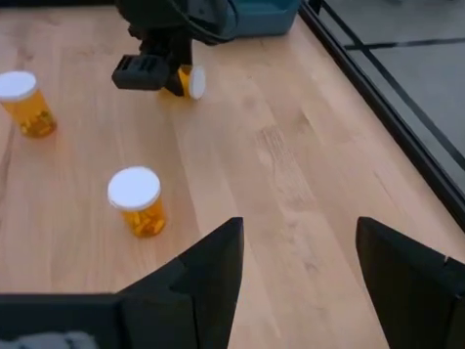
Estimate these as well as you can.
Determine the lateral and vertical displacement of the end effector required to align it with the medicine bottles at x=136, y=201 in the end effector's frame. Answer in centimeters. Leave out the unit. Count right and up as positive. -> (-12.6, -6.3)
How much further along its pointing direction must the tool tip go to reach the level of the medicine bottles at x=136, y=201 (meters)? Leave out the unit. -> 0.152
